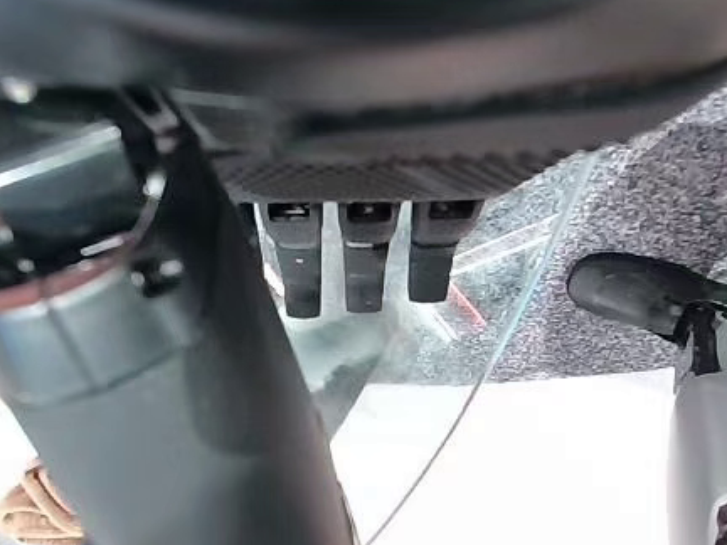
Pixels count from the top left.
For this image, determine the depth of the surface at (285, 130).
2.5 in.
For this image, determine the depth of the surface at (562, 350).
27.2 in.
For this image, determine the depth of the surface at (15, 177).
2.2 in.
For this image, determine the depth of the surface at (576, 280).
24.6 in.
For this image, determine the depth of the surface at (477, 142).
2.6 in.
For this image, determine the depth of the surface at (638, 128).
2.6 in.
